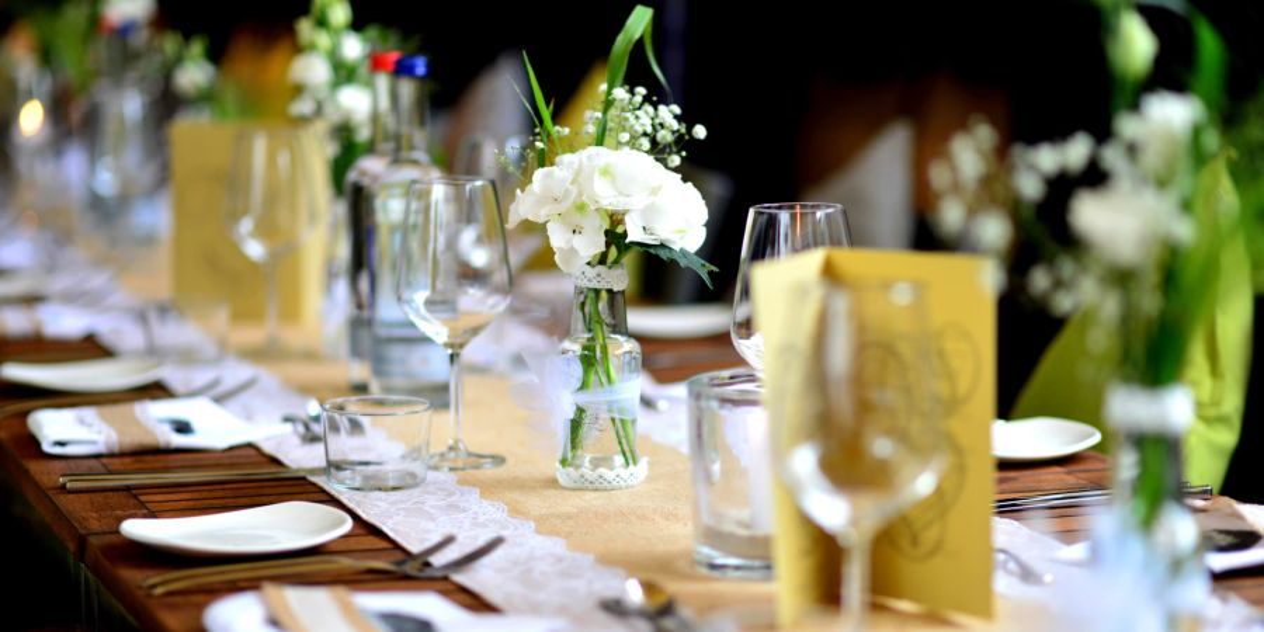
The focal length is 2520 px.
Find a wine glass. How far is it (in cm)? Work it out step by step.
Pixel: (454, 282)
Endpoints: (451, 179), (459, 468)
Apparent span = √((459 − 451)² + (468 − 179)²) = 289 px
True span ≈ 20.8 cm
Distance = focal length × true span ÷ apparent span = 2520 × 20.8 ÷ 289 = 181.4 cm
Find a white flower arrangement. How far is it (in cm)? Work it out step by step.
Pixel: (1094, 212)
Endpoints: (934, 226), (1212, 153)
Apparent span = √((1212 − 934)² + (226 − 153)²) = 287 px
True span ≈ 14.4 cm
Distance = focal length × true span ÷ apparent span = 2520 × 14.4 ÷ 287 = 126.4 cm
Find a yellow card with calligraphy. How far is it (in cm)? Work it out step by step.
Pixel: (965, 403)
Endpoints: (870, 252), (912, 600)
Apparent span = √((912 − 870)² + (600 − 252)²) = 351 px
True span ≈ 19.8 cm
Distance = focal length × true span ÷ apparent span = 2520 × 19.8 ÷ 351 = 142.2 cm
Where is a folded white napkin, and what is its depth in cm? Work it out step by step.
Pixel: (142, 429)
Endpoints: (30, 429), (285, 426)
Apparent span = √((285 − 30)² + (429 − 426)²) = 255 px
True span ≈ 19.4 cm
Distance = focal length × true span ÷ apparent span = 2520 × 19.4 ÷ 255 = 191.7 cm
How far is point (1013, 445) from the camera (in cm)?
179.7
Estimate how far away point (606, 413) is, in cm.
171.7
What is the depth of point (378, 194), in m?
2.153
